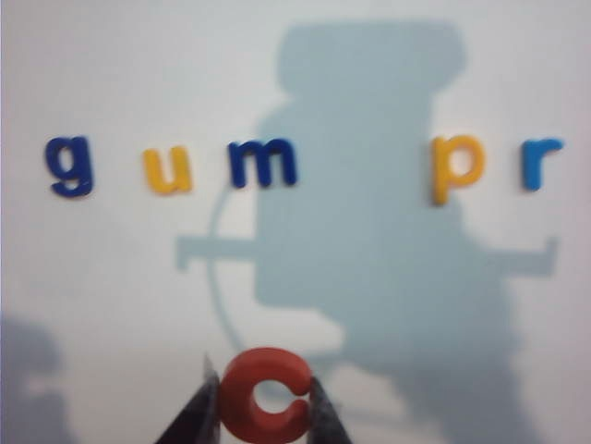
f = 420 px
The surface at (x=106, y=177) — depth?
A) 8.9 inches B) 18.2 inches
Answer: A)
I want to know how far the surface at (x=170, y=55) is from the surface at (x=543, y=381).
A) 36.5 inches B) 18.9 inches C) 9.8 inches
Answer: C)
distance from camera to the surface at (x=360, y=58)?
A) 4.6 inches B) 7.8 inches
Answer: B)
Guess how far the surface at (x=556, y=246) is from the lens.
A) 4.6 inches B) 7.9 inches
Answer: B)
